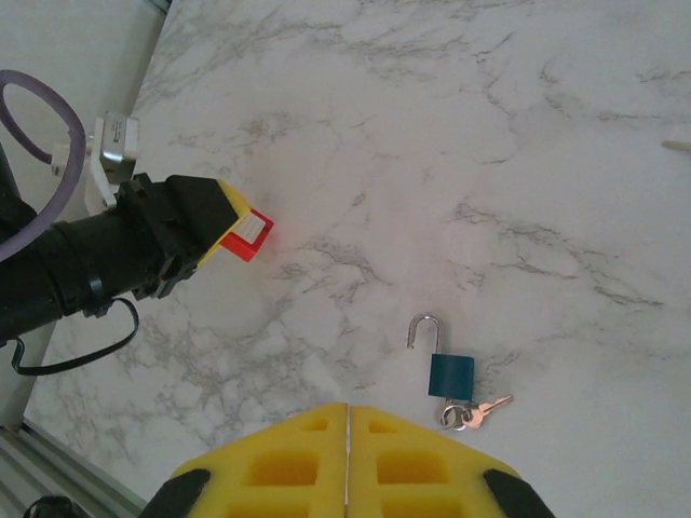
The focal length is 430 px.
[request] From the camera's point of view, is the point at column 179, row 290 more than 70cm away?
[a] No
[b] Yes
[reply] a
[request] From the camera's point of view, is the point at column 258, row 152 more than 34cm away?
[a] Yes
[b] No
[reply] a
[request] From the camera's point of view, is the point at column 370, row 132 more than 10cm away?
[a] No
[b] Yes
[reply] b
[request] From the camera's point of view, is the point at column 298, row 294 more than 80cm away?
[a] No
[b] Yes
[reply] a
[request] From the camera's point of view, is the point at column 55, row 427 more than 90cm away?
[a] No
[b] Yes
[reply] a
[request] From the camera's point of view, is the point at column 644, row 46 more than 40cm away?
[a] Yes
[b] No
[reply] b
